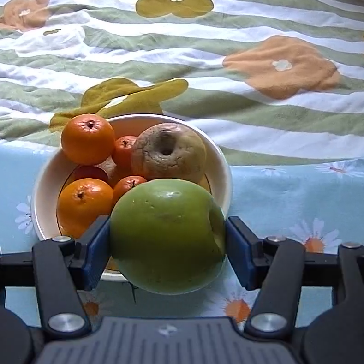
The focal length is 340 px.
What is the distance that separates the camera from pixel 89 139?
33.4 centimetres

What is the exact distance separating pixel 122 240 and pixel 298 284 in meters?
0.07

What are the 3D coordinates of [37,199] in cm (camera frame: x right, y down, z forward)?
(-14.6, 2.0, 32.7)

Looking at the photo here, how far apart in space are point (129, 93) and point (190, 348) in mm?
738

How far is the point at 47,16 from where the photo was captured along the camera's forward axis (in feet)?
3.40

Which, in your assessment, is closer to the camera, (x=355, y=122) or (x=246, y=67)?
(x=355, y=122)

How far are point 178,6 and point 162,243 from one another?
3.373 ft

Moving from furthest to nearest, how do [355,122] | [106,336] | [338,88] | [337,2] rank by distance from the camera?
[337,2] > [338,88] > [355,122] > [106,336]

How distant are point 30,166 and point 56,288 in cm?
36.6

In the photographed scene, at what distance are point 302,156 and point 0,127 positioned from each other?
657 mm

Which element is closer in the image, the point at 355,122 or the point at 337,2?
the point at 355,122

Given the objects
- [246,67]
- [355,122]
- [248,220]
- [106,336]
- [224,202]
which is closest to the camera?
[106,336]

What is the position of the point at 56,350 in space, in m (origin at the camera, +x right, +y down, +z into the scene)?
(-0.021, 0.030, 0.052)

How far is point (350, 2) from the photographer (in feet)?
3.36

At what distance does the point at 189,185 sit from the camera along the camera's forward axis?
0.13 metres

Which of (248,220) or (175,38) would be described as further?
(175,38)

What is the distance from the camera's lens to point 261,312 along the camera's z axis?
6.6 centimetres

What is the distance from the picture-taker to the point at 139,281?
12.9 cm

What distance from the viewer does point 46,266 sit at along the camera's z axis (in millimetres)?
82

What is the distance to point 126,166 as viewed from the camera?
364 mm

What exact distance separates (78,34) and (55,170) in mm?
738

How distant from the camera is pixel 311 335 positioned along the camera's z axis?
5.6cm

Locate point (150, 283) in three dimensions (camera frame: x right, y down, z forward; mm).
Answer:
(-12, 39, 127)
